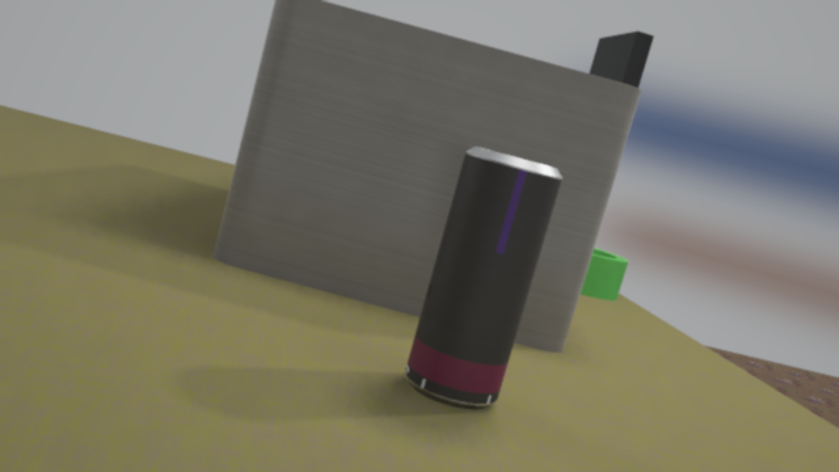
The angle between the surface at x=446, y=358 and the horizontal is 90°.
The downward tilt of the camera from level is 7°.
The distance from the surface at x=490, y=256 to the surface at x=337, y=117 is 22.6 centimetres.
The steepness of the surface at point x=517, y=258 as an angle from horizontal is 90°.
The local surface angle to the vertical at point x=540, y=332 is 0°.
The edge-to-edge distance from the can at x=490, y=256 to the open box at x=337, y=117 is 13.5 centimetres.
